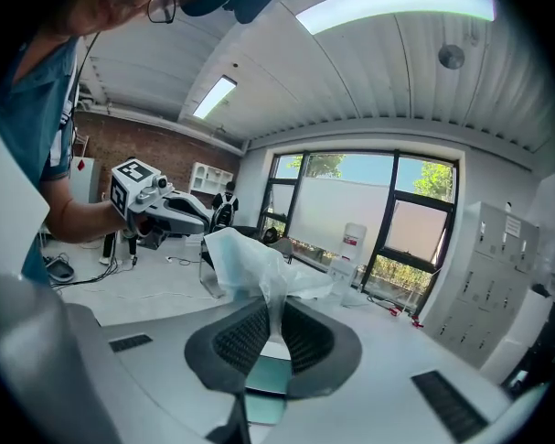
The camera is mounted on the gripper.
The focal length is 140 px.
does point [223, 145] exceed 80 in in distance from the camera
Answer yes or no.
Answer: Yes
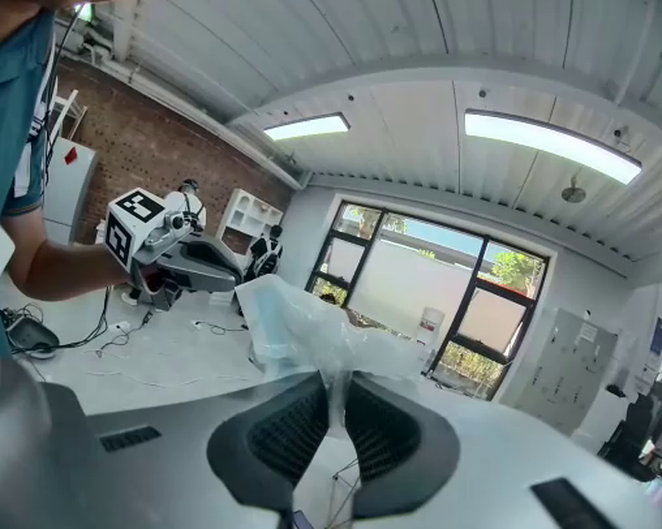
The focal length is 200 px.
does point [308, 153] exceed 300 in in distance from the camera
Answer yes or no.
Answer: No
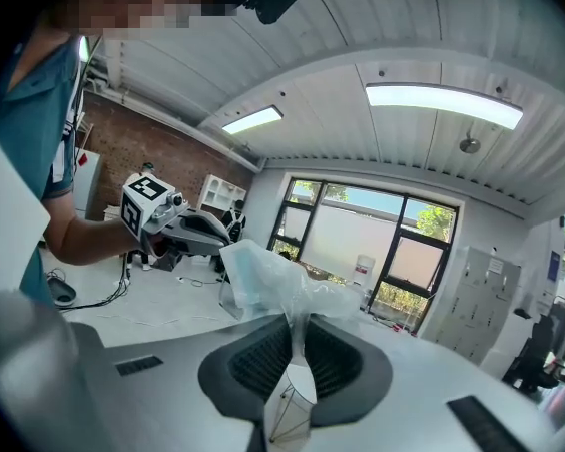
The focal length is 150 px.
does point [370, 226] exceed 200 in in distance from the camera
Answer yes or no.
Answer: No
